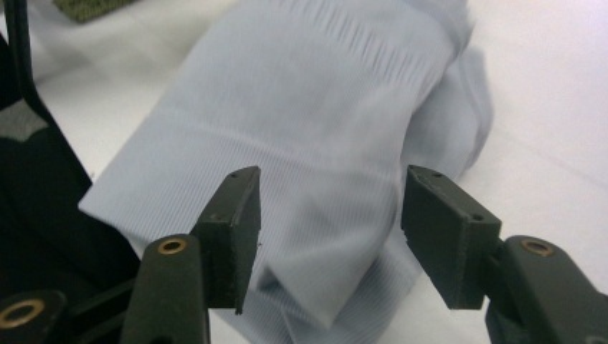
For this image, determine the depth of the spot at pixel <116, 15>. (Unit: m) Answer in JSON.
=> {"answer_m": 0.314}
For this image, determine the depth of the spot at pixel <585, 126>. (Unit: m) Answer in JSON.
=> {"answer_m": 0.187}
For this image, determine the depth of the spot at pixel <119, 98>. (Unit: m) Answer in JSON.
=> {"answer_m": 0.240}
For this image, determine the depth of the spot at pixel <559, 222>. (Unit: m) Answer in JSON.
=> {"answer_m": 0.155}
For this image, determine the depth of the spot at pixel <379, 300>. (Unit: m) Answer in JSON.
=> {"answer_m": 0.121}
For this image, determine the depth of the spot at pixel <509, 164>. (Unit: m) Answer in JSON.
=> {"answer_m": 0.177}
